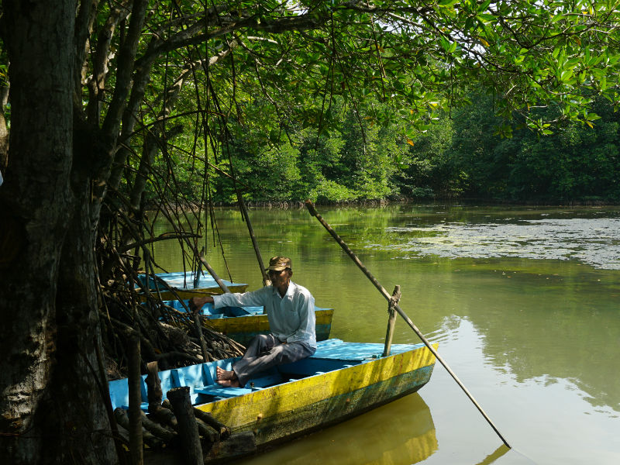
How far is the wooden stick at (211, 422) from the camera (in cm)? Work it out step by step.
Edges: (194, 407), (228, 436)
True size: about 26.7 cm
Size in pixels = sqrt((228 - 194)^2 + (436 - 407)^2) = 45 px
Focal length: about 600 px
Depth = focal length * true size / size in pixels = 600 * 26.7 / 45 = 356.0 cm
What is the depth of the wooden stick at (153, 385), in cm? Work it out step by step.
Edges: (149, 362), (154, 414)
True size: about 31.9 cm
Size in pixels = sqrt((154 - 149)^2 + (414 - 362)^2) = 52 px
Depth = focal length * true size / size in pixels = 600 * 31.9 / 52 = 368.1 cm
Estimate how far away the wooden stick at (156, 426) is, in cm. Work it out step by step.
Edges: (141, 418), (175, 441)
True size: about 22.2 cm
Size in pixels = sqrt((175 - 141)^2 + (441 - 418)^2) = 41 px
Depth = focal length * true size / size in pixels = 600 * 22.2 / 41 = 324.9 cm
